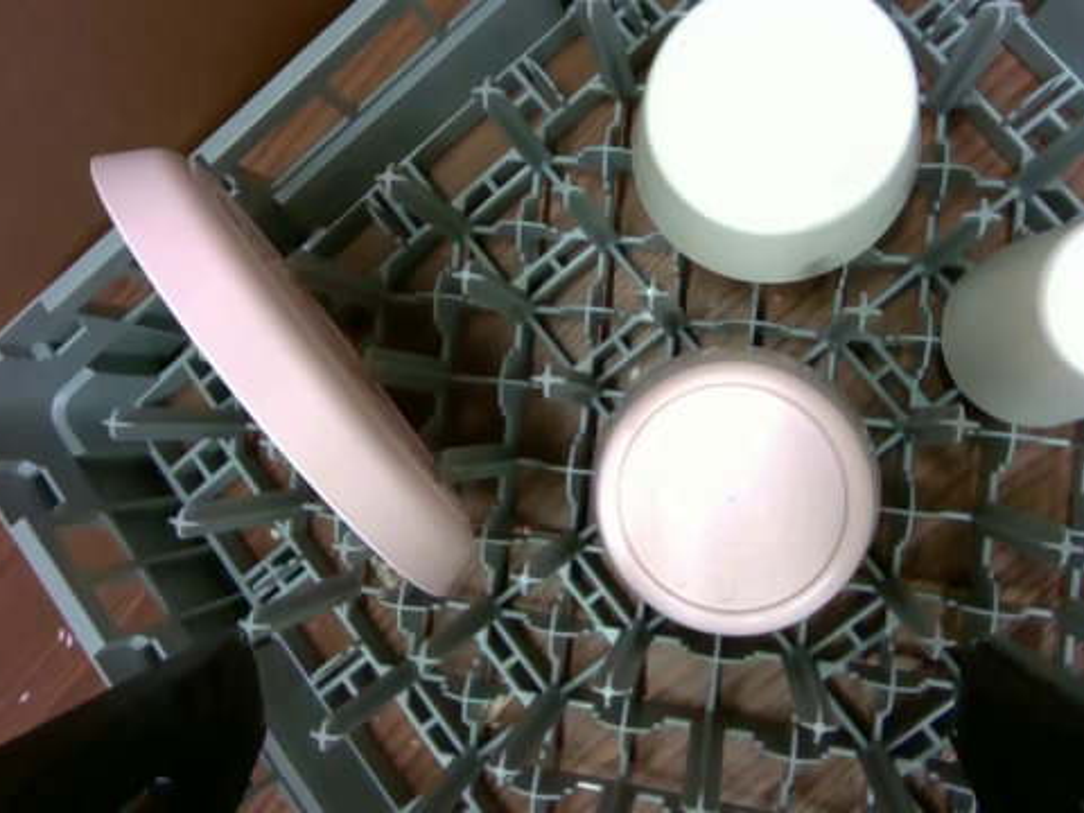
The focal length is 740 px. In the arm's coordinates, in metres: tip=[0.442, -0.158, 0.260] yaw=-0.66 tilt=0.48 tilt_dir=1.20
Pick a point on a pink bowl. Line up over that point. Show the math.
Pink bowl: pixel (737, 477)
Spot straight below the gripper: (680, 516)
Offset right in the picture ~ 0.020 m
Offset up in the picture ~ 0.014 m
Picture right, in the arm's axes = (cos(yaw), sin(yaw)) = (cos(-0.66), sin(-0.66)) = (0.790, -0.613)
Picture up, in the arm's axes = (-sin(yaw), cos(yaw)) = (0.613, 0.790)
Move = offset right * picture right + offset up * picture up = 0.020 * (0.790, -0.613) + 0.014 * (0.613, 0.790) = (0.024, -0.001) m
Goal = tip + move = (0.442, -0.158) + (0.024, -0.001) = (0.466, -0.159) m
Distance to move = sqrt(0.024**2 + (-0.001)**2) = 0.024 m
Lined up already (within 0.02 m)? 0.024 >= 0.02, so no
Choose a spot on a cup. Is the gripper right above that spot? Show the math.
Cup: pixel (777, 134)
Spot straight below the gripper: (680, 516)
Offset right in the picture ~ 0.035 m
Offset up in the picture ~ 0.138 m
Picture right, in the arm's axes = (cos(yaw), sin(yaw)) = (cos(-0.66), sin(-0.66)) = (0.790, -0.613)
Picture up, in the arm's axes = (-sin(yaw), cos(yaw)) = (0.613, 0.790)
Move = offset right * picture right + offset up * picture up = 0.035 * (0.790, -0.613) + 0.138 * (0.613, 0.790) = (0.112, 0.088) m
Goal = tip + move = (0.442, -0.158) + (0.112, 0.088) = (0.554, -0.070) m
Distance to move = sqrt(0.112**2 + 0.088**2) = 0.142 m
Lined up (within 0.02 m)? 0.142 >= 0.02, so no
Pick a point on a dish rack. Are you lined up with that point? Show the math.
Dish rack: pixel (421, 159)
Spot straight below the gripper: (680, 516)
Offset right in the picture ~ -0.139 m
Offset up in the picture ~ 0.169 m
Picture right, in the arm's axes = (cos(yaw), sin(yaw)) = (cos(-0.66), sin(-0.66)) = (0.790, -0.613)
Picture up, in the arm's axes = (-sin(yaw), cos(yaw)) = (0.613, 0.790)
Move = offset right * picture right + offset up * picture up = -0.139 * (0.790, -0.613) + 0.169 * (0.613, 0.790) = (-0.006, 0.219) m
Goal = tip + move = (0.442, -0.158) + (-0.006, 0.219) = (0.436, 0.061) m
Distance to move = sqrt((-0.006)**2 + 0.219**2) = 0.219 m
Lined up (within 0.02 m)? 0.219 >= 0.02, so no
